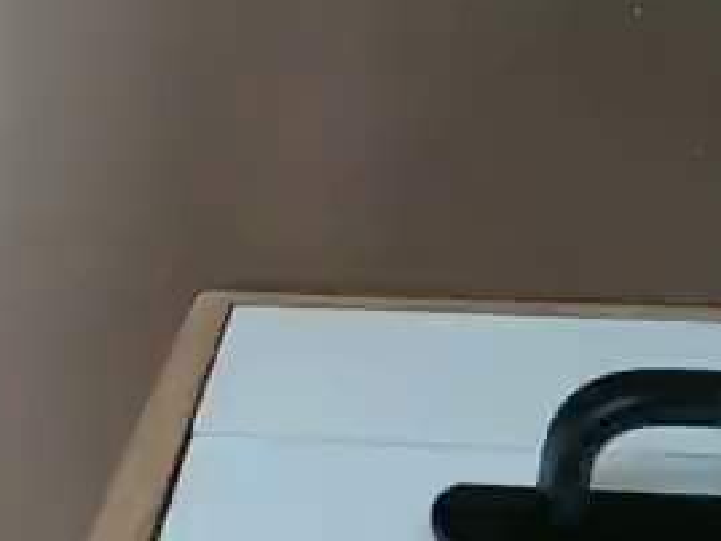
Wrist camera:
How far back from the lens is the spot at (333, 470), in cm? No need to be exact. Roughly 23 centimetres
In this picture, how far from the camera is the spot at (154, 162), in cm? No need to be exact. Roughly 34 centimetres
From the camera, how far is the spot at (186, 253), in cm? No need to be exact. Roughly 35 centimetres
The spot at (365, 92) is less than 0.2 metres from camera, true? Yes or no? No
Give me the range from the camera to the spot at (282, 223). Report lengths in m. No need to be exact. Roughly 0.34 metres
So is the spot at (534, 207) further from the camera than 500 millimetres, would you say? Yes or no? No
